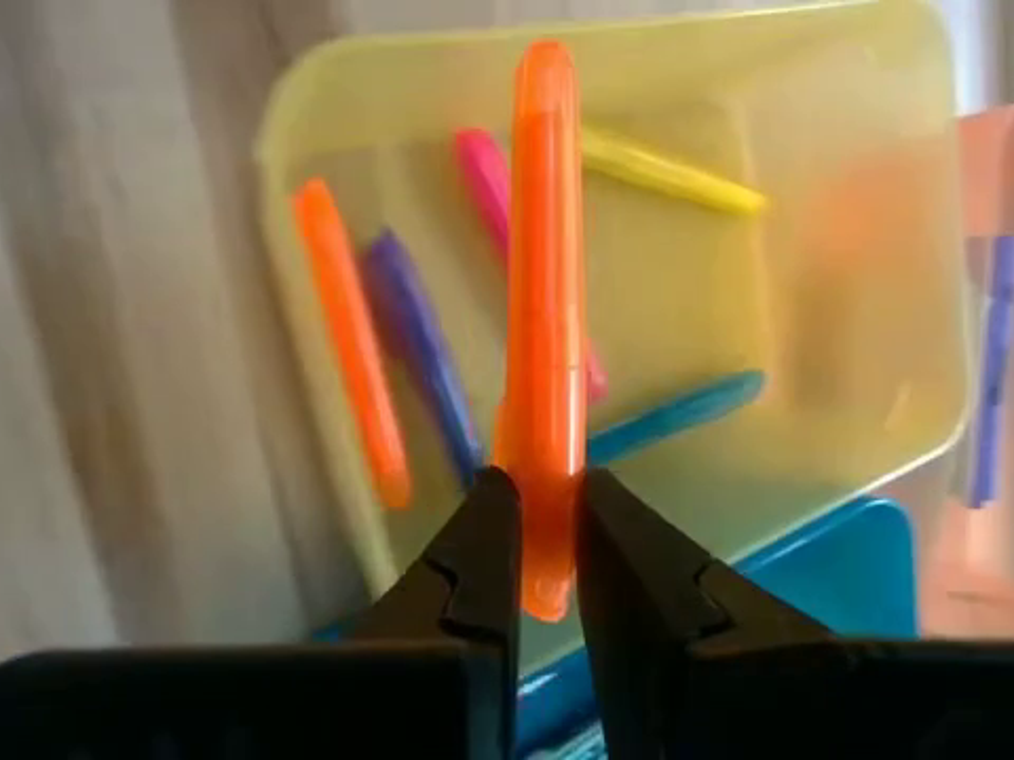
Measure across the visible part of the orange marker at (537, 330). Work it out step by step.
Physical span ≈ 1.1 cm
Edge pixels: (507, 329), (585, 332)
Span in pixels = √((585 − 507)² + (332 − 329)²) = 78 px
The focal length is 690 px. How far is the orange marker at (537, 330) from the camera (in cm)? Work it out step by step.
Distance from the camera = focal length × physical span ÷ span in pixels = 690 × 1.1 ÷ 78 = 9.7 cm
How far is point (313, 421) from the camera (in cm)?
18.7
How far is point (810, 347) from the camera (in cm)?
24.4
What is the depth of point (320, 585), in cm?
19.3
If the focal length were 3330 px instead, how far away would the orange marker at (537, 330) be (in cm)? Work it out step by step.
Distance from the camera = focal length × physical span ÷ span in pixels = 3330 × 1.1 ÷ 78 = 47.0 cm
